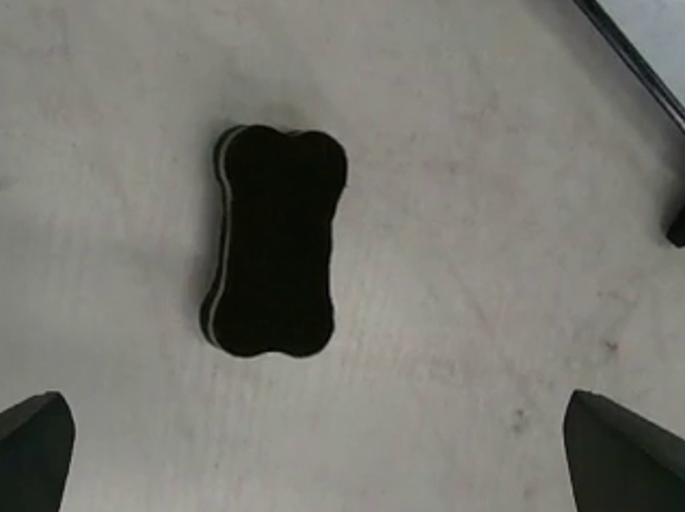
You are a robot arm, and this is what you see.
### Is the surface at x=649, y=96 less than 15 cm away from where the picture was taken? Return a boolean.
false

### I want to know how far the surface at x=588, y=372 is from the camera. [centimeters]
33.2 cm

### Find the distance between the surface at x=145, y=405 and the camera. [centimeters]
26.4 cm

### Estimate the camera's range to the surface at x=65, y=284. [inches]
10.0 in

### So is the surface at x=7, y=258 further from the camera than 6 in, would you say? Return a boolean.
true

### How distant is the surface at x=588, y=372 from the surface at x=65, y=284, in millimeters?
200 mm

